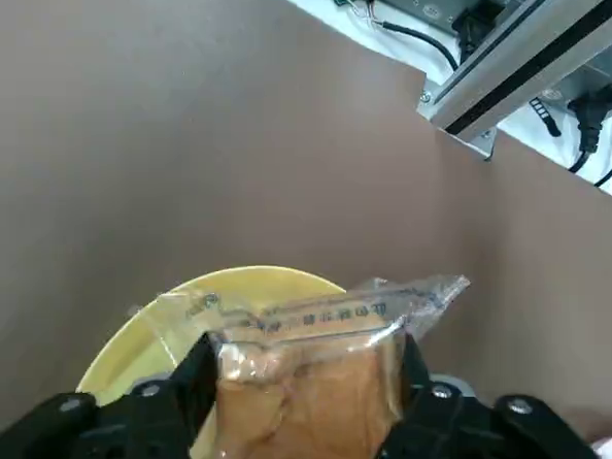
State whether the yellow plate seen at 135,346 appears left or right of the gripper.
=> left
Exercise: find the lateral displacement from the fingertips to the aluminium rail seen at 536,57. (Unit: centimeters)
=> 12.8 cm to the right
Does the robot need to move its hand up or down, as its camera sees things, to point at the aluminium rail seen at 536,57?
=> up
Tell me the along-axis distance from the gripper's tips to the aluminium rail seen at 536,57. (Unit: centimeters)
=> 9.8 cm
